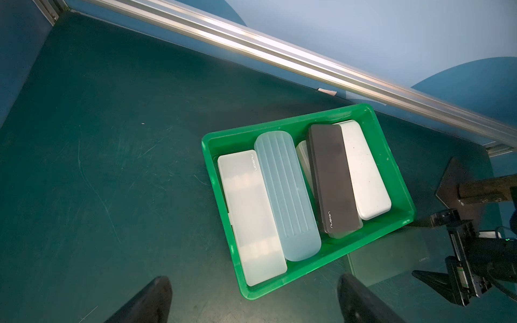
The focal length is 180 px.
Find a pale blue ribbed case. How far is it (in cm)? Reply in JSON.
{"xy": [285, 195], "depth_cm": 31.3}
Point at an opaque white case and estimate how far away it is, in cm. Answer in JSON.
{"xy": [364, 173], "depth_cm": 37.7}
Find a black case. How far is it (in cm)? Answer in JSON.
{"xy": [332, 179], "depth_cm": 33.8}
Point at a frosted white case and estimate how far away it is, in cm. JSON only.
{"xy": [249, 218], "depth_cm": 28.4}
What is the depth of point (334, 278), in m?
0.351
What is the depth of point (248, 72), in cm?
40.5
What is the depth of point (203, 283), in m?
0.297
